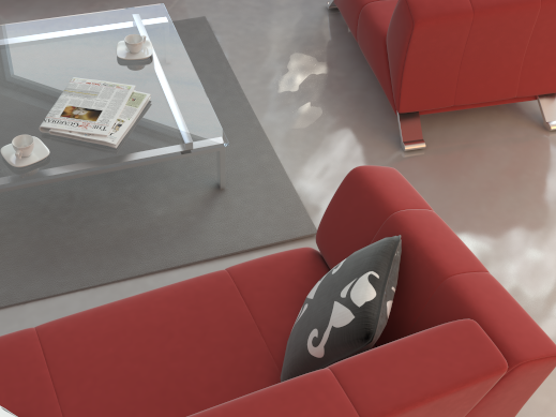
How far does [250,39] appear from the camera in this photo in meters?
4.79

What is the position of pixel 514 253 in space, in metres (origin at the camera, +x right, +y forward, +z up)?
(0.93, 3.69, -0.18)

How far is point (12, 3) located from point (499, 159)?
8.65 feet

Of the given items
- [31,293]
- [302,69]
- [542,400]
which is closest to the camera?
[542,400]

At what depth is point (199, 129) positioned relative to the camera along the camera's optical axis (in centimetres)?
376

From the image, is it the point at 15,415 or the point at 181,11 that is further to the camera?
the point at 181,11

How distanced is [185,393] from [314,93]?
6.76 feet

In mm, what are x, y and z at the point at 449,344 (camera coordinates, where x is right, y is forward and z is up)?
(434, 2408, -344)

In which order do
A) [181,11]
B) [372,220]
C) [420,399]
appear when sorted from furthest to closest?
1. [181,11]
2. [372,220]
3. [420,399]

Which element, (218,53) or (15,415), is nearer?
(15,415)

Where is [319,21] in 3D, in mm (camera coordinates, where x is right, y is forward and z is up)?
(218, 4934, 978)

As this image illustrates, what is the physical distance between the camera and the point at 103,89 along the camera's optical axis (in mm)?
3885

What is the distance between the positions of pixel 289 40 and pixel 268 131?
0.76m

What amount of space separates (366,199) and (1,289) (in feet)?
4.66

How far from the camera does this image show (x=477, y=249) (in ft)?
12.2

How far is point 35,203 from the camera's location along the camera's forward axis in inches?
151

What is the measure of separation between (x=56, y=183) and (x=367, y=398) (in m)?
2.06

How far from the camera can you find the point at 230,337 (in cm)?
287

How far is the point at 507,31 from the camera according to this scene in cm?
393

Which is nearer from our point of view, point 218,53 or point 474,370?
point 474,370

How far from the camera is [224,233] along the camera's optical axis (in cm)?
373

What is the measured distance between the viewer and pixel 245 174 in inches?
158

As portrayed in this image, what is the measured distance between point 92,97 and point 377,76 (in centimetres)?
126
